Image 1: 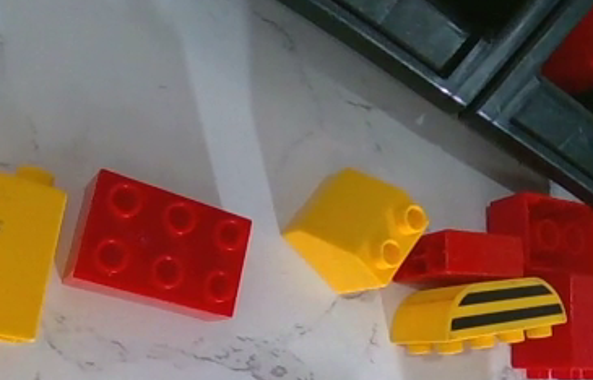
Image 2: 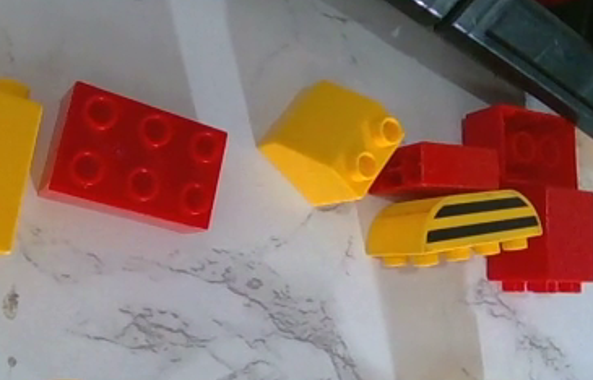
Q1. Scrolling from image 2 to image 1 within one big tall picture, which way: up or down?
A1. up

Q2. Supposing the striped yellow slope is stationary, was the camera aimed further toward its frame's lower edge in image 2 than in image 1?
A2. yes

